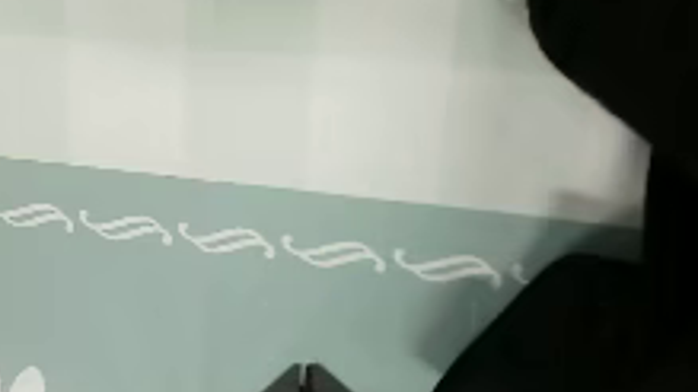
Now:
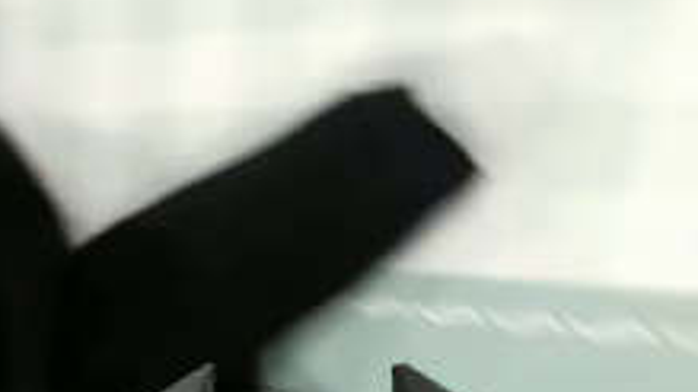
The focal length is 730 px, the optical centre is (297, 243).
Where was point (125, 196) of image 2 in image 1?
out of view
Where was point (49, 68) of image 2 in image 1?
out of view
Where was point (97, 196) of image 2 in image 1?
out of view
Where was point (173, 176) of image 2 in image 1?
out of view
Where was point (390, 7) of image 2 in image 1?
out of view
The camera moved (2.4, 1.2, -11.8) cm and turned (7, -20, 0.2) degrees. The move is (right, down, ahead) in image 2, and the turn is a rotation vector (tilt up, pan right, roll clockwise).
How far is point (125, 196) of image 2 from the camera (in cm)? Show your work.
In image 1: out of view, so can't triangulate
Estimated depth ≈ 44.0 cm
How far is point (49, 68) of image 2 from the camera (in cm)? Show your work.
In image 1: out of view, so can't triangulate
Estimated depth ≈ 46.2 cm
